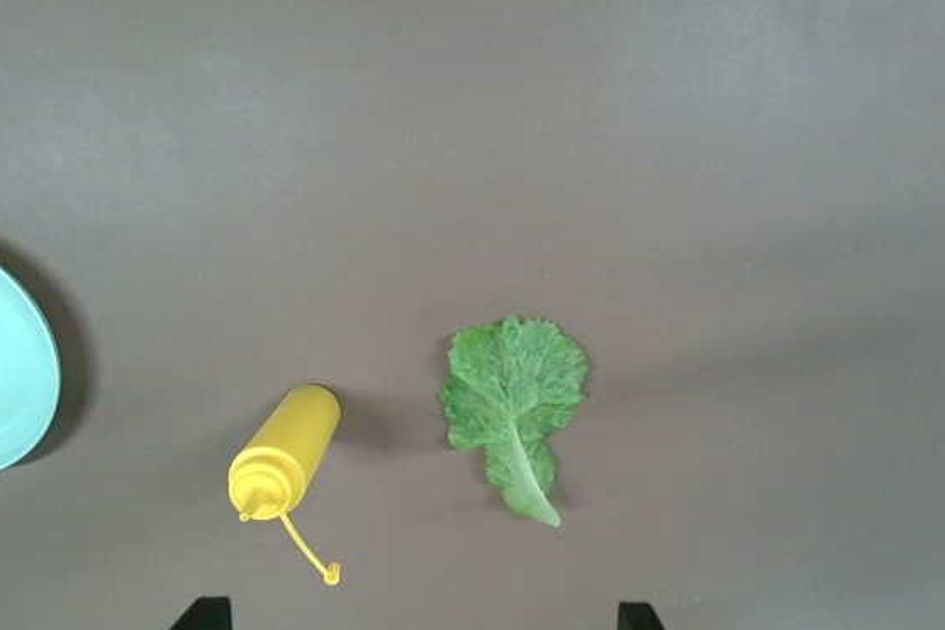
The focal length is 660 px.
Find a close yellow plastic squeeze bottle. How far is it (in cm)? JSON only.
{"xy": [272, 472], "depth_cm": 38.1}
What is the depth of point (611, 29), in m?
0.46
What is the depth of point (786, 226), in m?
0.50
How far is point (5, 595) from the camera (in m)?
0.58
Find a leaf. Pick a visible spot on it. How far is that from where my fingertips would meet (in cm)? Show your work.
Where the fingertips would meet: at (431, 617), depth ~ 16.4 cm
Leaf: at (513, 391), depth ~ 51.3 cm
Forward = object depth - fingertip depth = 51.3 - 16.4 = 34.9 cm
Right of the fingertips ~ 4.1 cm
Down from the fingertips ~ -4.9 cm
Total distance = sqrt(forward**2 + right**2 + down**2) = sqrt(34.9**2 + 4.1**2 + (-4.9)**2) = 35.5 cm
